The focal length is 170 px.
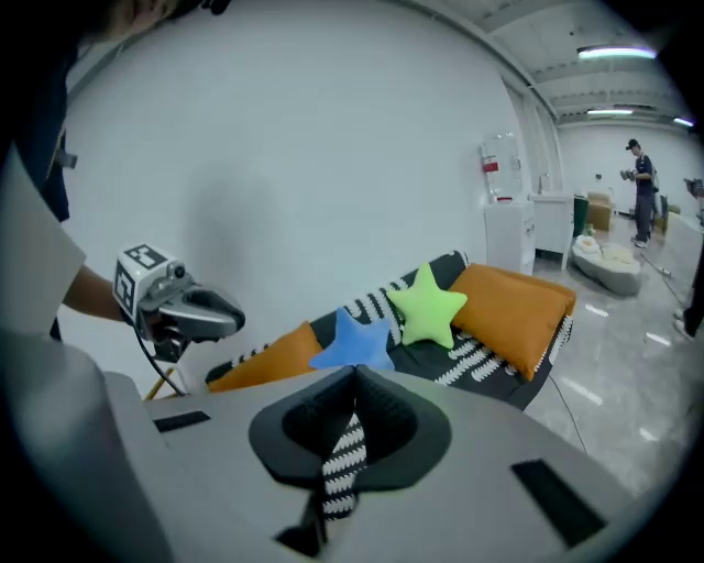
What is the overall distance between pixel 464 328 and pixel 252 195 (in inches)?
39.00

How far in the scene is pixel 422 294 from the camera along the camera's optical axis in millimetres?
646

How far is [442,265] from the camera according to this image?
33.16 inches

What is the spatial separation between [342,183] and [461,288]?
71.2 cm

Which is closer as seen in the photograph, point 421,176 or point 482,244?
point 421,176

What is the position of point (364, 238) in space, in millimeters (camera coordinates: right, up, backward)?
(52, 205, -730)

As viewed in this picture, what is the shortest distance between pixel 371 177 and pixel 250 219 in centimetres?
53.2

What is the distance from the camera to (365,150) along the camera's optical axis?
0.606 metres

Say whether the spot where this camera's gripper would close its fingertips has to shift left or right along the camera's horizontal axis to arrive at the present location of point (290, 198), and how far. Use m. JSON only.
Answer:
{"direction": "left", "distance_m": 0.235}

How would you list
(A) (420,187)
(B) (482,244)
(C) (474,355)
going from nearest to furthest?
(C) (474,355)
(A) (420,187)
(B) (482,244)

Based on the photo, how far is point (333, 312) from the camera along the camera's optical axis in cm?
74.6

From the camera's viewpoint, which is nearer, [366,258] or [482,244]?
[366,258]

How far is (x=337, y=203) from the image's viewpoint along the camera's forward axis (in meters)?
0.645

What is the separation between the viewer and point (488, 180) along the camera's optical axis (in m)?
0.846

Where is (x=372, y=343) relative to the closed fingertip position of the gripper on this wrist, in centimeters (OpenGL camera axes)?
(8.3, -18.8, -53.1)

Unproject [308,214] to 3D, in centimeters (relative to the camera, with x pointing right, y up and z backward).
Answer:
(-17.9, 27.5, -62.3)

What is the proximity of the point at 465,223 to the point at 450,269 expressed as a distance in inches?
14.61

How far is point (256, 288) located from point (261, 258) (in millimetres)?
128

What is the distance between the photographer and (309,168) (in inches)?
22.25

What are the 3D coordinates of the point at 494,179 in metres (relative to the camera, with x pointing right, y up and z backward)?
(0.951, 0.700, -0.803)

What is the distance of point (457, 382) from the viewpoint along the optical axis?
0.506 metres

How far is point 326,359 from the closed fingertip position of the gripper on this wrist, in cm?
52.4

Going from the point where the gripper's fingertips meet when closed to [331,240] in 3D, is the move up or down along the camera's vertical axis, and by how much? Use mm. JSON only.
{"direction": "up", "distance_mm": 237}

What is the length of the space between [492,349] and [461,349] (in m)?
0.146

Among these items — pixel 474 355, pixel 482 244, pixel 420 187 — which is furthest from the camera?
pixel 482 244

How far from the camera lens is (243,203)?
1.729 ft

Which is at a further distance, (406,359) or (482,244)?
(482,244)
